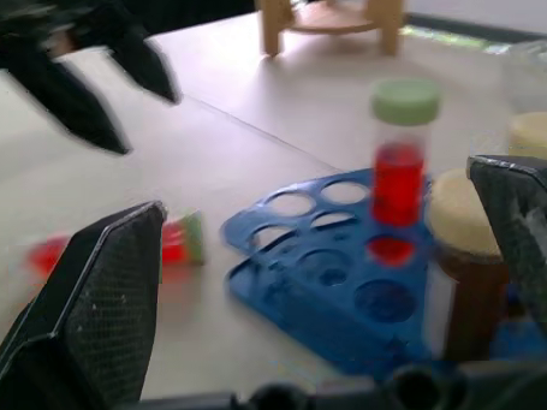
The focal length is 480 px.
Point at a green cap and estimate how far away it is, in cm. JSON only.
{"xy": [402, 102], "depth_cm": 23.9}
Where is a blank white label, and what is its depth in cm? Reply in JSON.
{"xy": [439, 302], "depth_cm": 19.0}
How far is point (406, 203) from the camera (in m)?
0.270
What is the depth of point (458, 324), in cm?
18.8
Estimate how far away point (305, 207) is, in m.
0.309
